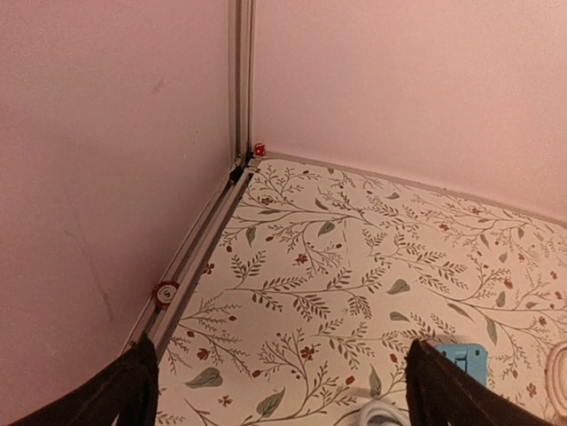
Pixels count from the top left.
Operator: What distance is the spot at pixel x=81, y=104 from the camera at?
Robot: Roughly 18.0 cm.
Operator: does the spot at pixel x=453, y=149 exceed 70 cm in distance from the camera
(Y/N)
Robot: N
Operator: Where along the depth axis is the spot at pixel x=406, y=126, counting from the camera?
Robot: About 44.4 cm.
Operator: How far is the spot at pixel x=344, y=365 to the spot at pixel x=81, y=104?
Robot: Roughly 31.0 cm in a straight line.
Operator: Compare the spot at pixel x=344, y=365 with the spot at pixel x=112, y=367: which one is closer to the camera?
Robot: The spot at pixel x=112, y=367 is the nearer one.
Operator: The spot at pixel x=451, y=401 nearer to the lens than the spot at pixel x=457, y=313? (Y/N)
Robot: Y
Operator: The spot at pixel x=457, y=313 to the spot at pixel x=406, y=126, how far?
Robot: approx 29.4 cm
